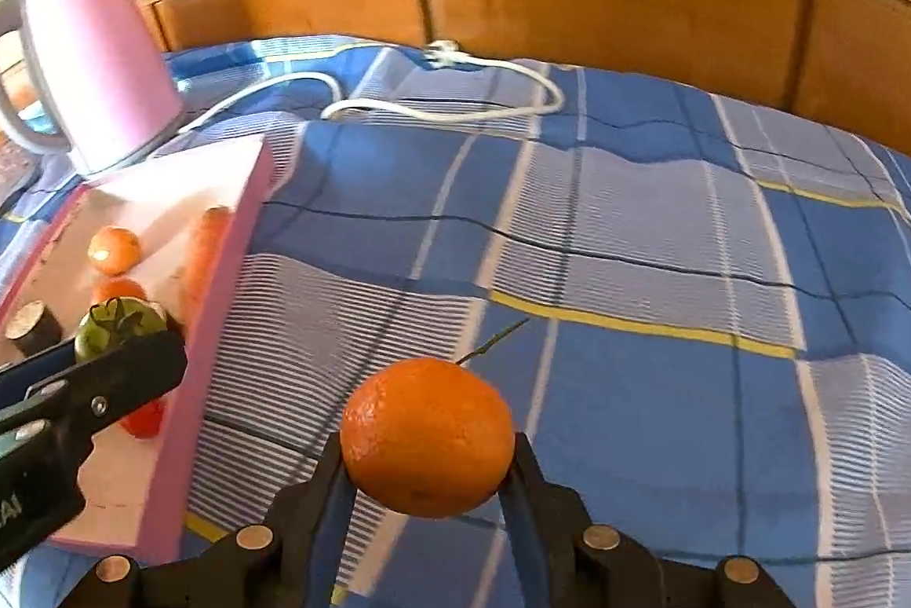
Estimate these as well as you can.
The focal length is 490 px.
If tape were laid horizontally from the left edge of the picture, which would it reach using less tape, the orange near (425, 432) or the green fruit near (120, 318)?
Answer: The green fruit.
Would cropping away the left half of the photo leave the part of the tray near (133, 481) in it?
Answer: No.
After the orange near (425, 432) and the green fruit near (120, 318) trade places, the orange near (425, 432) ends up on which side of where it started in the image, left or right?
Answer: Left.
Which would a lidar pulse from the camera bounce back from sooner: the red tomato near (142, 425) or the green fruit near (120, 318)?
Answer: The green fruit.
